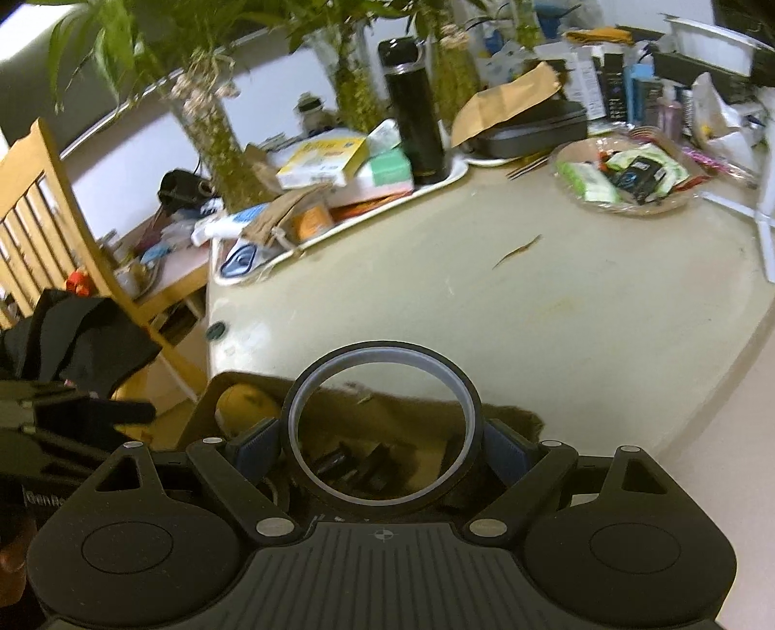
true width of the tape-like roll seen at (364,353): 7.9 cm
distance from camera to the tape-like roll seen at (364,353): 16.4 cm
